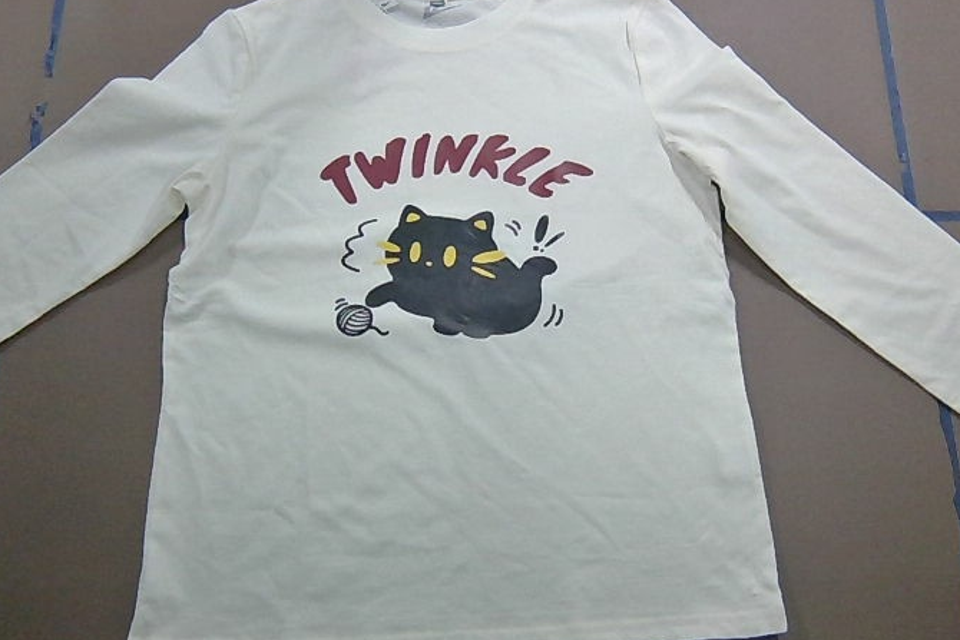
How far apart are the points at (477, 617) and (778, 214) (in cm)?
43.9
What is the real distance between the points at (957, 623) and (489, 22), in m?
0.670
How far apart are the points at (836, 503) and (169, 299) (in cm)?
58.1
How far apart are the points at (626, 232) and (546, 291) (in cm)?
9.4
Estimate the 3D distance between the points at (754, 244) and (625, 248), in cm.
11.3
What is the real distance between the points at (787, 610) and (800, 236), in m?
0.327
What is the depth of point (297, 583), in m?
0.781
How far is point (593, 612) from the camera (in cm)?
77.5
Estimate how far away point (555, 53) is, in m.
0.955
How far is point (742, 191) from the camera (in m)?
0.891
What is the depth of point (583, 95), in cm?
94.1
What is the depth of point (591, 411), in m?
0.835
